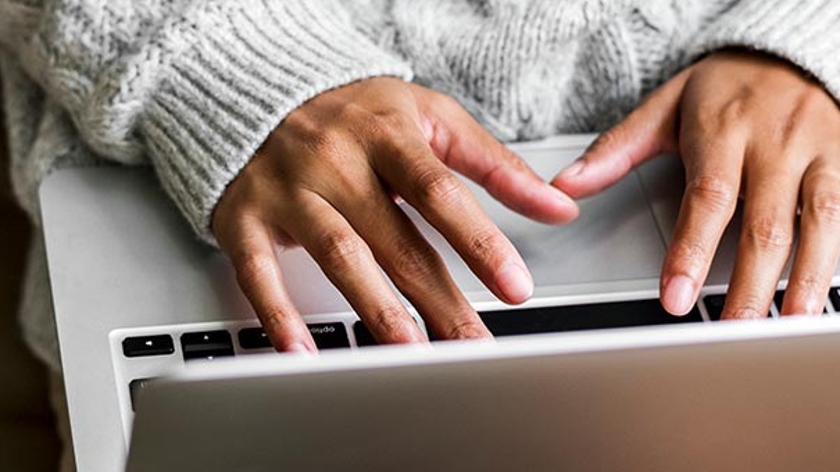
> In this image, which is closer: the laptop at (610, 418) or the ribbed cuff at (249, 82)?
laptop
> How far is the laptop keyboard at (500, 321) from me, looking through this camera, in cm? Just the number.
79.2
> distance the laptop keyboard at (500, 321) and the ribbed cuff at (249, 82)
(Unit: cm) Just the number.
12.2
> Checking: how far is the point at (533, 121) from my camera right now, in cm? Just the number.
89.8
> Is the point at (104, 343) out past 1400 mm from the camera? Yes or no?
No.
